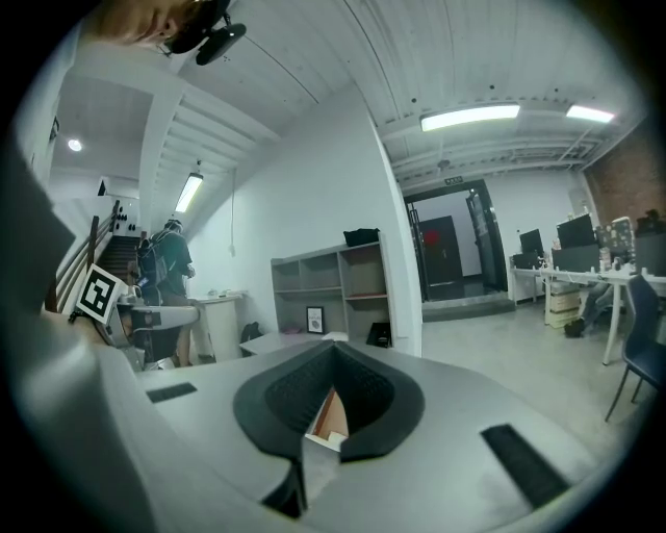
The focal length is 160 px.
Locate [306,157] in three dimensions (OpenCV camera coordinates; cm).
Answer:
(-25.7, -87.5, 118.9)

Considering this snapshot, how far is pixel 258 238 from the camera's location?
1.472 metres

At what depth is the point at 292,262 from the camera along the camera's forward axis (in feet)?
3.982

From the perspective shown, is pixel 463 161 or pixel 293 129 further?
pixel 463 161

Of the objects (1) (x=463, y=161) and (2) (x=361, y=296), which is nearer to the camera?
(2) (x=361, y=296)

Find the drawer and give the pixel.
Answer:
[329,414]

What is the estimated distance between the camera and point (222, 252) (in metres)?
1.919

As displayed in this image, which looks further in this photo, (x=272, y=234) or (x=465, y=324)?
(x=465, y=324)

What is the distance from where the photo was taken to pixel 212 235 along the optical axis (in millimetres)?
2143

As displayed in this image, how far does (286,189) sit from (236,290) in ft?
3.932

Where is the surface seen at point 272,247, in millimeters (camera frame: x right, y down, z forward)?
(-586, -112, 1359)

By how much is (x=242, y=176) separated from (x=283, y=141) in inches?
30.83

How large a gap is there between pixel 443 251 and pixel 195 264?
5696 mm

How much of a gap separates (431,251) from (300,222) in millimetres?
3473

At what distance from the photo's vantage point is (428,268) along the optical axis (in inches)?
139.08

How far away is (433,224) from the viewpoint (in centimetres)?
343.5

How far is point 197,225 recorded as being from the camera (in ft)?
8.858

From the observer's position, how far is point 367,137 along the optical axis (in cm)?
93.5
